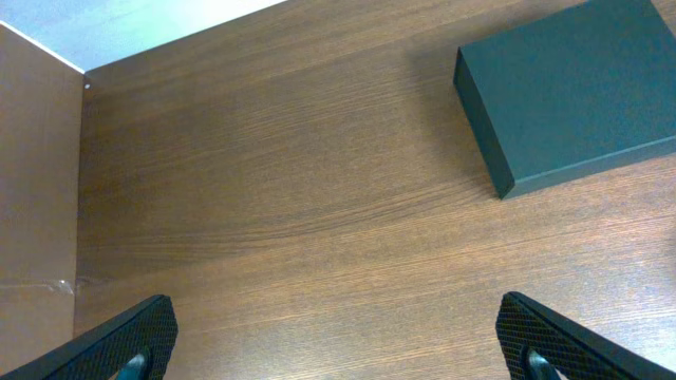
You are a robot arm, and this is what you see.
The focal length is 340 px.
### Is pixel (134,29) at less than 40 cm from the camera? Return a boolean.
false

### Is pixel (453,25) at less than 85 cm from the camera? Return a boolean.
true

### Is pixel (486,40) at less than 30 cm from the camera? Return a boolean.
false

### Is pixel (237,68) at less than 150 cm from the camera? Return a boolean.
true

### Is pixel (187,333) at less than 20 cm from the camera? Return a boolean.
false

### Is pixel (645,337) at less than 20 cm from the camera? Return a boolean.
false

